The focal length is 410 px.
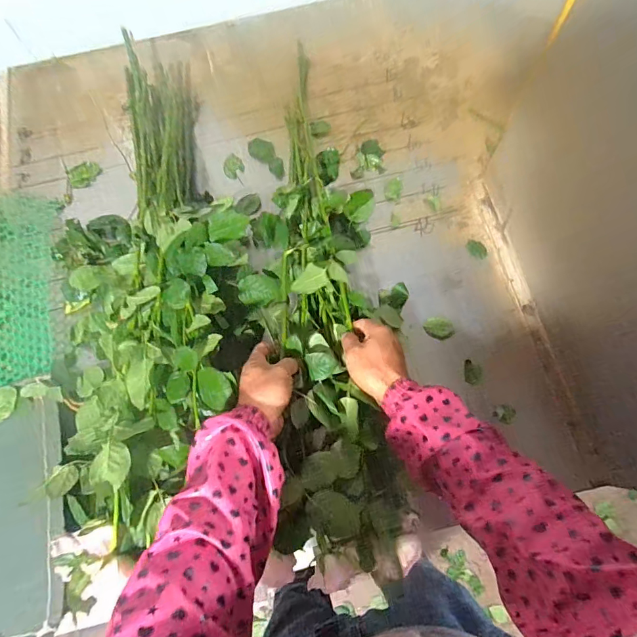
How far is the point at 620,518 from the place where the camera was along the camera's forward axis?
1103 millimetres

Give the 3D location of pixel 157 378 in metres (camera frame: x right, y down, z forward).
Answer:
(-0.200, 0.075, 0.513)

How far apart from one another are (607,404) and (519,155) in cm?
35.5

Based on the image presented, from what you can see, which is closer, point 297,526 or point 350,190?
point 297,526

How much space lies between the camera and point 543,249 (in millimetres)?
569

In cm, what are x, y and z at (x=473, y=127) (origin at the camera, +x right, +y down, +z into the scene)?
(26.8, -33.0, 69.9)

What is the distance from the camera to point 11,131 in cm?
75.7

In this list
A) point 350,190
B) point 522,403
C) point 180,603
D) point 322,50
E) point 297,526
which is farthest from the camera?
point 322,50

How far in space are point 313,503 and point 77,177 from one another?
0.670 meters

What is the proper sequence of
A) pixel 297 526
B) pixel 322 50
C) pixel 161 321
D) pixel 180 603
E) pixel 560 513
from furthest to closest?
1. pixel 322 50
2. pixel 161 321
3. pixel 297 526
4. pixel 560 513
5. pixel 180 603

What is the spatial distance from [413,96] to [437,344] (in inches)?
18.04

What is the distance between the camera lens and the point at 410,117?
723 millimetres

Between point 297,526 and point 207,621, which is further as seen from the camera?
point 297,526

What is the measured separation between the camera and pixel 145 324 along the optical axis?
1.795ft

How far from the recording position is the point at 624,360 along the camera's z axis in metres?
0.506

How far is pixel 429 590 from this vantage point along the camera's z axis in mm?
598

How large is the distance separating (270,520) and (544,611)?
0.244 m

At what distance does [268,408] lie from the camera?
0.448m

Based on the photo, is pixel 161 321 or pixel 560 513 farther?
pixel 161 321

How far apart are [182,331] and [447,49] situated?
69.7cm

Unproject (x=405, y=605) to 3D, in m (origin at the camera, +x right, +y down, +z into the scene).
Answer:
(0.128, 0.421, 0.587)

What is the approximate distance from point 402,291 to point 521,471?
1.058 feet

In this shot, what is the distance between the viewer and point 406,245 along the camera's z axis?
2.178ft
